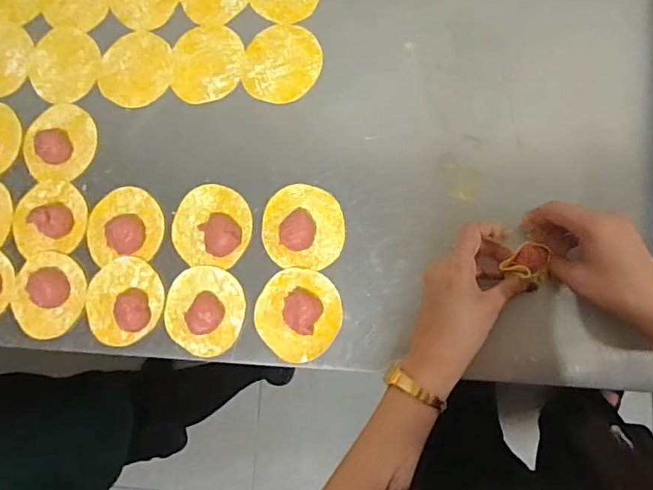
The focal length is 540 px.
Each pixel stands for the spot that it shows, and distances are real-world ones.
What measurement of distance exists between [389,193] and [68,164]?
335mm

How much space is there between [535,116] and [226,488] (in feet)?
4.038

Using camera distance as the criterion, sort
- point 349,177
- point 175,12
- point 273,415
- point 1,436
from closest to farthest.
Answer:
point 349,177, point 175,12, point 1,436, point 273,415

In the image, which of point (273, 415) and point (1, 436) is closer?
point (1, 436)

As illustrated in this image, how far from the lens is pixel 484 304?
1.398 feet

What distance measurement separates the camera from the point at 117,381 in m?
0.876

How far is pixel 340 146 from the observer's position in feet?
1.722

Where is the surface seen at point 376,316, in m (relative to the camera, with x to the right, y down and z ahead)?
(0.050, 0.067, 0.505)

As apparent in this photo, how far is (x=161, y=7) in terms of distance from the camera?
0.592 meters

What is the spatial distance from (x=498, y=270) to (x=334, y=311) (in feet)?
0.522

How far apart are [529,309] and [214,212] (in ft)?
1.049

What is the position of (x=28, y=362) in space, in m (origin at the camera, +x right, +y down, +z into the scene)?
(-0.532, 0.212, 1.106)

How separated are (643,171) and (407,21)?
26.8 cm

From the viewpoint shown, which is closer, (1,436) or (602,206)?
(602,206)

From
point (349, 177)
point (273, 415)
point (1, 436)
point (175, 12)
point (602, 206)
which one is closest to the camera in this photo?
point (602, 206)

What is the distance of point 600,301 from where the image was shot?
0.370 m

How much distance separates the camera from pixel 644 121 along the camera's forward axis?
445mm

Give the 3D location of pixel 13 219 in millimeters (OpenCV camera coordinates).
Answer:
(-312, -28, 612)

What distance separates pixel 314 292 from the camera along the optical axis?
521mm

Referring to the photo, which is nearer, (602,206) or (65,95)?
(602,206)

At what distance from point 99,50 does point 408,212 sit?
14.83 inches

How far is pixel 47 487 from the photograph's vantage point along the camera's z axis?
78.7 cm

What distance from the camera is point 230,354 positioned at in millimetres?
544
